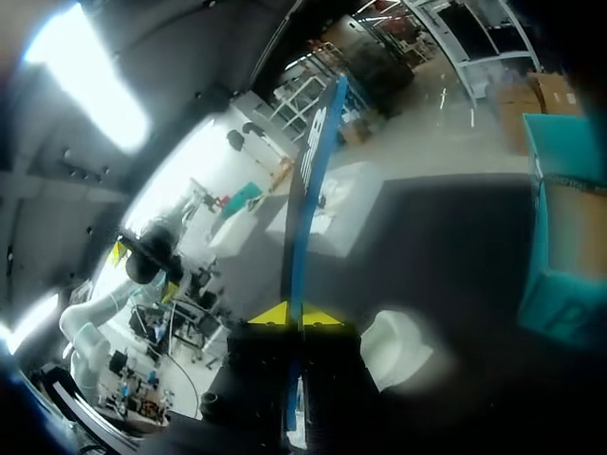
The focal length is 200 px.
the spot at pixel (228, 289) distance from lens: 0.96 m
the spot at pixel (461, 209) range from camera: 0.31 m
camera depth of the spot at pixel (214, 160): 4.21 m
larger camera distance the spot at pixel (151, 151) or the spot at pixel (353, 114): the spot at pixel (151, 151)
